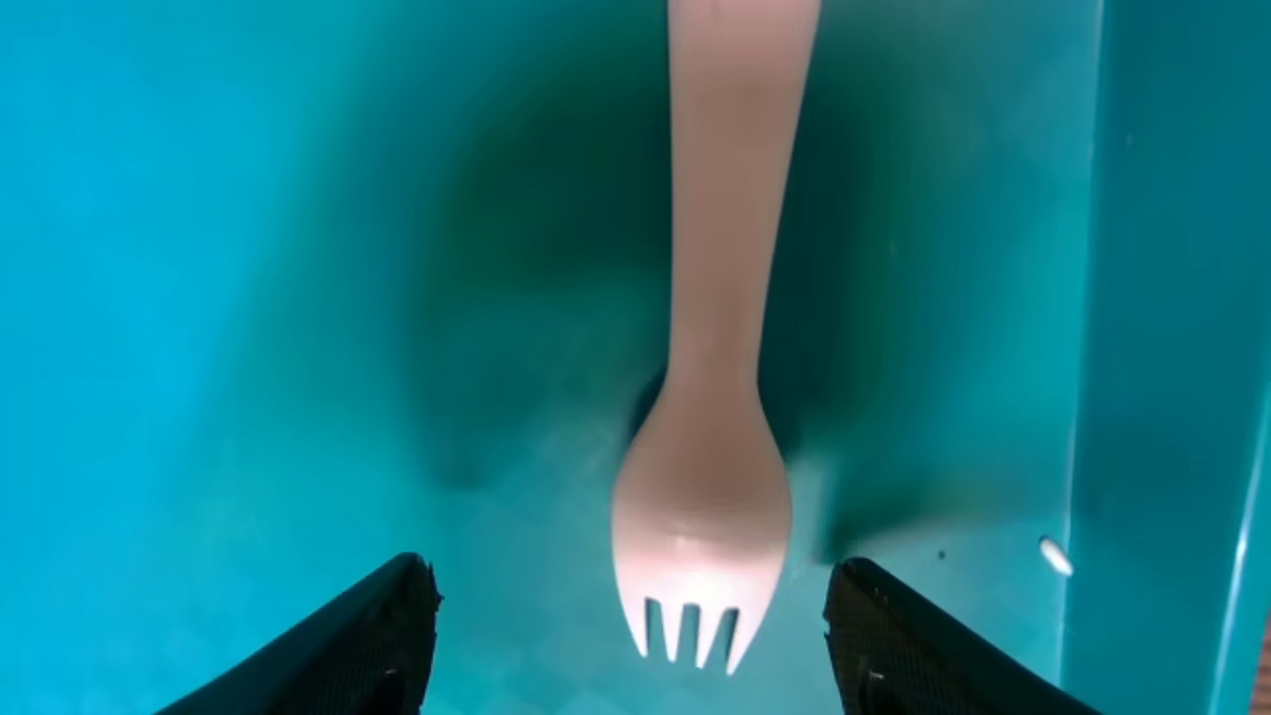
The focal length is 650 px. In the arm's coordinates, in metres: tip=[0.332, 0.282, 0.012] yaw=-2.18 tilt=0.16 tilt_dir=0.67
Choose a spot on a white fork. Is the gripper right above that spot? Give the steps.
White fork: at (704, 489)
Spot straight below the gripper: (631, 578)
Gap right in the image ≈ 0.010 m
Gap up in the image ≈ 0.017 m
Image right, in the arm's axes = (cos(yaw), sin(yaw)) = (cos(-2.18), sin(-2.18)) = (-0.572, -0.820)
Image up, in the arm's axes = (-sin(yaw), cos(yaw)) = (0.820, -0.572)
Move = gap right × image right + gap up × image up = 0.010 × (-0.572, -0.820) + 0.017 × (0.820, -0.572) = (0.008, -0.018) m
Goal = tip + move = (0.332, 0.282) + (0.008, -0.018) = (0.340, 0.264) m
Length of the move = √(0.008² + (-0.018)²) = 0.01970 m
Lined up (within 0.02 m)? 0.01970 < 0.02, so yes
